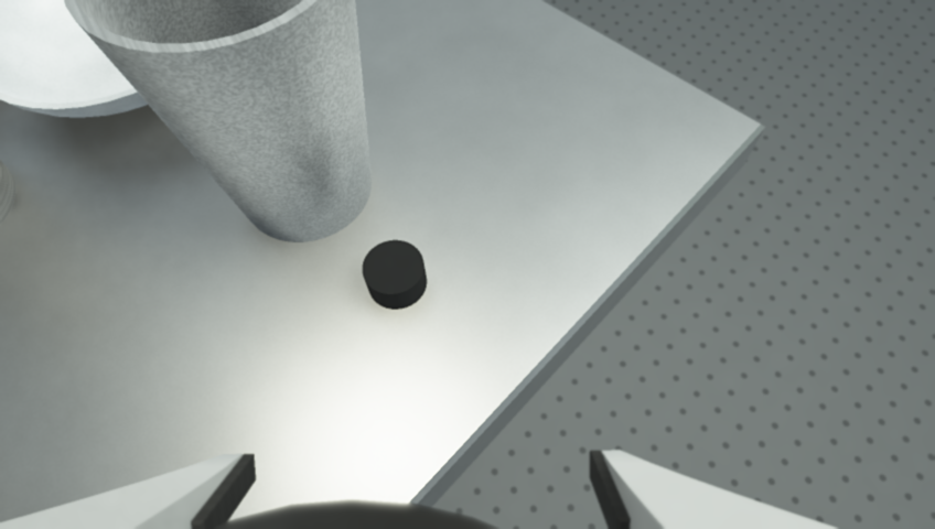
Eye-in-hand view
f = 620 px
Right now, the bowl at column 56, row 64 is 0.286 metres from the gripper tips.
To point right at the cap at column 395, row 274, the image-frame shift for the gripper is up.
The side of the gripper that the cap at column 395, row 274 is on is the left.
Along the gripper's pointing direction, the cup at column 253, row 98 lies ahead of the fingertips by 0.064 metres.
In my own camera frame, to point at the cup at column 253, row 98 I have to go up.
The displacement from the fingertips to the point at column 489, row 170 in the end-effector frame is 0.016 metres to the right, 0.051 metres up and 0.155 metres forward.
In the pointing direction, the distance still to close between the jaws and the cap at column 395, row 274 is 0.110 metres.
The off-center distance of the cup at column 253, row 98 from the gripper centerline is 0.049 metres to the left.
